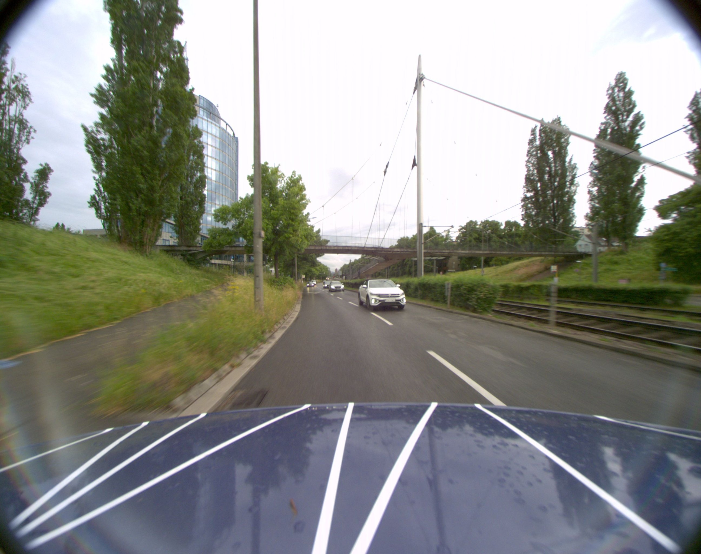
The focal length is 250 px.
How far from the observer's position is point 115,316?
715 centimetres

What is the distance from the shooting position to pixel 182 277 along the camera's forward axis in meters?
15.9

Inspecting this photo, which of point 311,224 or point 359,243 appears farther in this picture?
point 311,224

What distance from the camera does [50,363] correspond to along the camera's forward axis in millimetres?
4321

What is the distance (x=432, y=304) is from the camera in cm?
1363

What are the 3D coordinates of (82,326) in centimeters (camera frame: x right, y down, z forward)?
(-651, 113, 596)

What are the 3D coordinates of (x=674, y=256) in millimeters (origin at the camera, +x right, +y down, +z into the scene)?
(32779, -2418, 25021)

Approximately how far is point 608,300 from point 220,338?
21738 mm

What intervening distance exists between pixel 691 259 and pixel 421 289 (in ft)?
101

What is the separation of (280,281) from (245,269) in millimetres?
37445

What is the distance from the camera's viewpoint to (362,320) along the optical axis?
949cm

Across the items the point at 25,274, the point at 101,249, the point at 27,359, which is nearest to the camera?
the point at 27,359

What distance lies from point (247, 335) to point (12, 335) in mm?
4181

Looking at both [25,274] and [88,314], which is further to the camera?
[25,274]

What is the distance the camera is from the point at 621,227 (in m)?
36.4

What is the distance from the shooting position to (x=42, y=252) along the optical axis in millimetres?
9610

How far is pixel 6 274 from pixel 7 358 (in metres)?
5.00

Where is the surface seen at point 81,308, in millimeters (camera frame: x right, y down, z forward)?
(-6891, 721, 6272)

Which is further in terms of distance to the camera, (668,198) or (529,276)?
(529,276)

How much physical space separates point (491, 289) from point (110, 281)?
15.2 m

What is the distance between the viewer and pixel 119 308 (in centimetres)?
742

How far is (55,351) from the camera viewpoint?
4.98m

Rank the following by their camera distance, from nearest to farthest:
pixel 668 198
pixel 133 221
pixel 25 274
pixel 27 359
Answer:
pixel 27 359 → pixel 25 274 → pixel 133 221 → pixel 668 198
